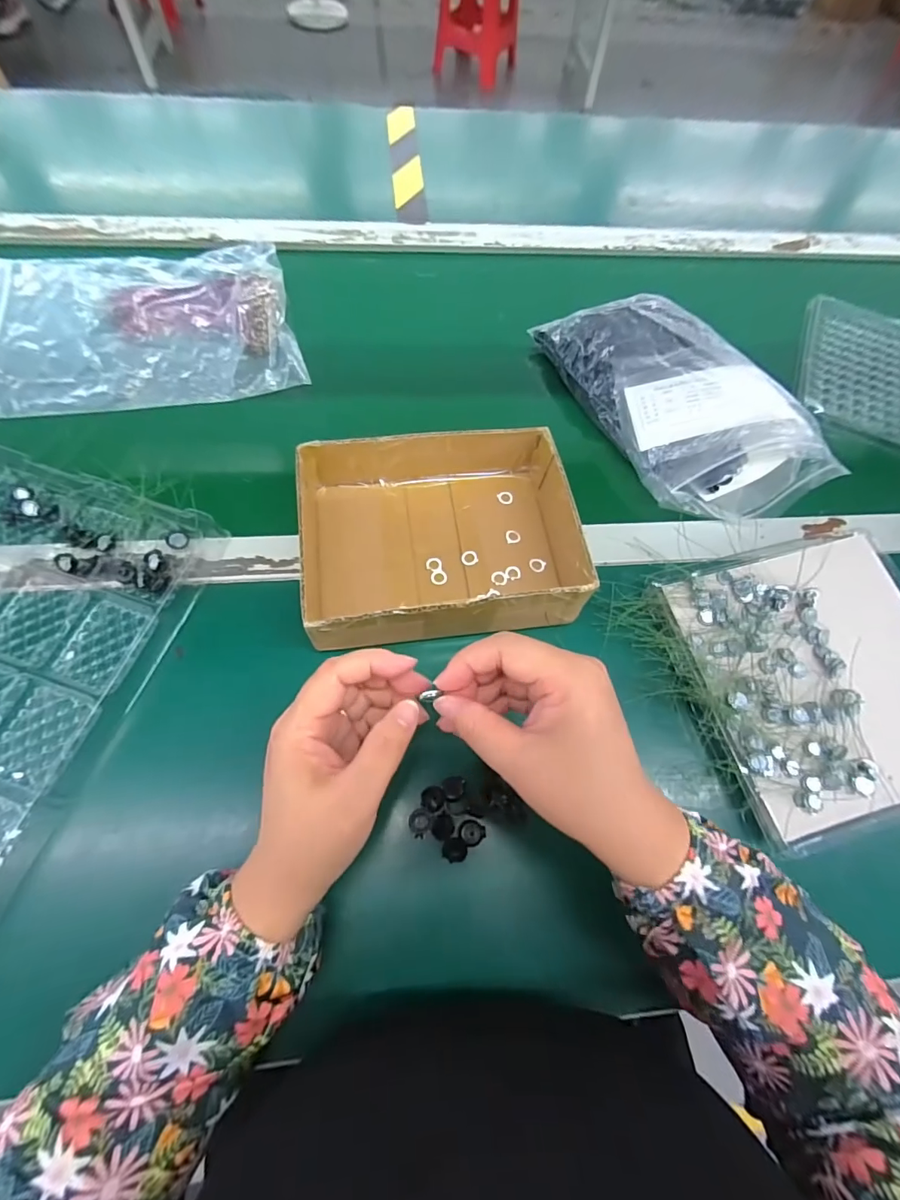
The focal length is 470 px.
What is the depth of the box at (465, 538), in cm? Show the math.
Endpoints: (298, 538), (585, 540)
Real size ≈ 22.7 cm
Size in the image = √((585 − 298)² + (540 − 538)²) = 287 px
Depth = focal length × real size / size in the image = 470 × 22.7 / 287 = 37.2 cm
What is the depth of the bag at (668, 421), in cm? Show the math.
Endpoints: (612, 302), (779, 511)
Real size ≈ 26.2 cm
Size in the image = √((779 − 612)² + (511 − 302)²) = 268 px
Depth = focal length × real size / size in the image = 470 × 26.2 / 268 = 45.9 cm
